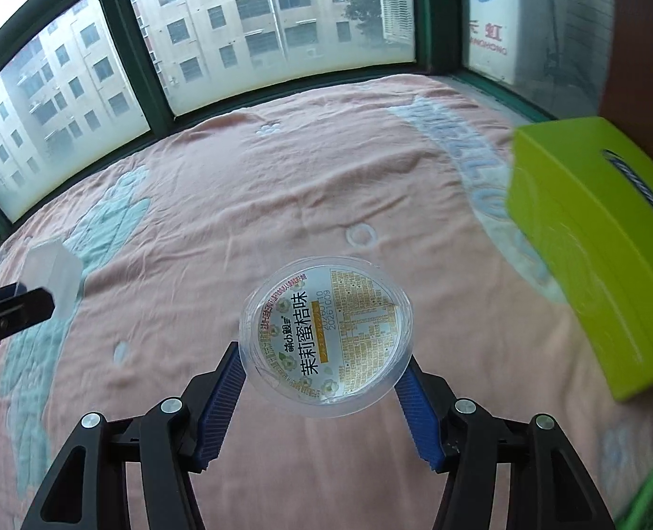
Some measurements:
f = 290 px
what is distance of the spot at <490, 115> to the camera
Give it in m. 0.37 meters.
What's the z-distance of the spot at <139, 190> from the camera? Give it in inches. 14 inches.
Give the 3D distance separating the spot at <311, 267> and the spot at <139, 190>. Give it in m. 0.39 meters.
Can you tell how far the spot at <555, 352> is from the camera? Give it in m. 0.15 meters.
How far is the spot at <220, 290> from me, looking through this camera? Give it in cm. 23 centimeters.
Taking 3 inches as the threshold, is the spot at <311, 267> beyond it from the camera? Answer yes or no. Yes.
